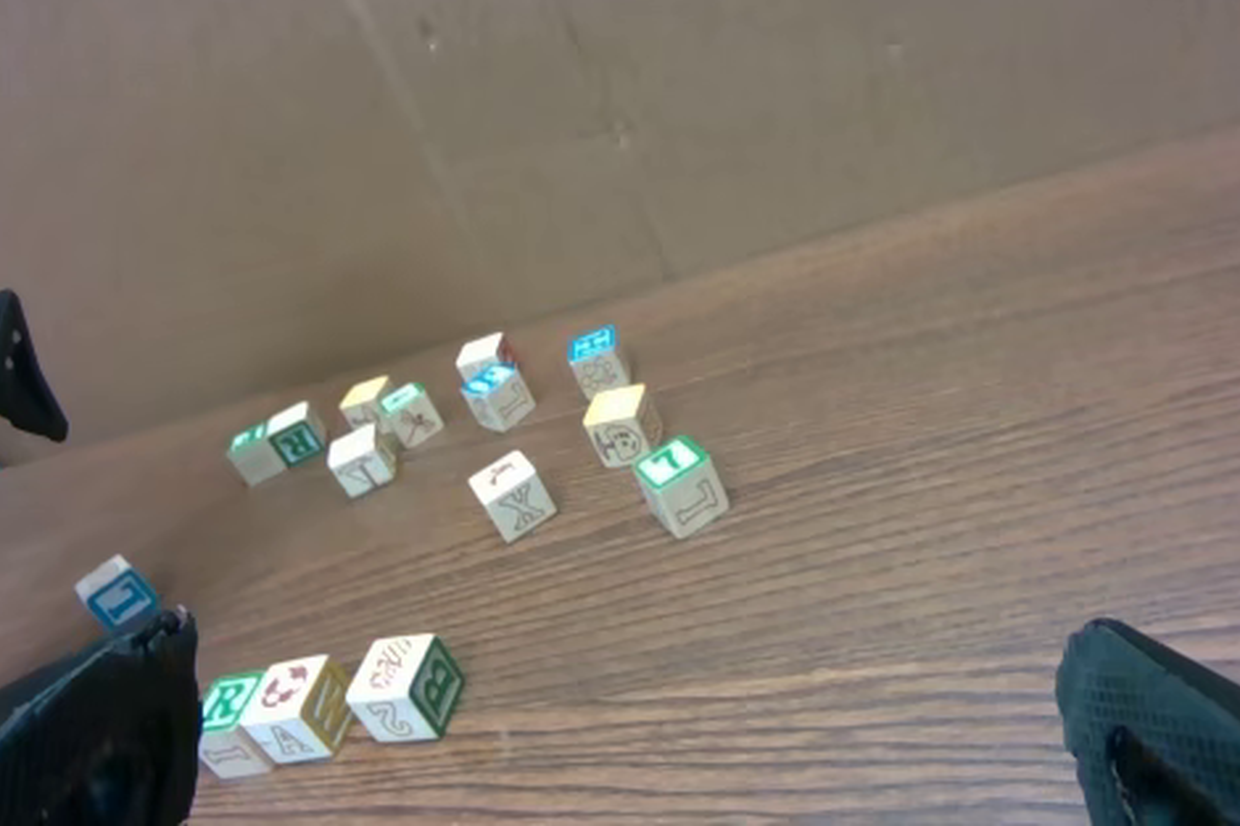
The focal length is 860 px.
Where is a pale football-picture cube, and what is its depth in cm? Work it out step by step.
Position in the image: (407, 682)
Opposite edges: (349, 687), (463, 687)
Span in pixels = 463 − 349 = 114 px
Physical span ≈ 4.5 cm
Depth = focal length × physical span ÷ span in pixels = 860 × 4.5 ÷ 114 = 33.9 cm
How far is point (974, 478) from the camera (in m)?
0.36
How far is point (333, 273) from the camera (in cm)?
70.3
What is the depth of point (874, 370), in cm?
45.0
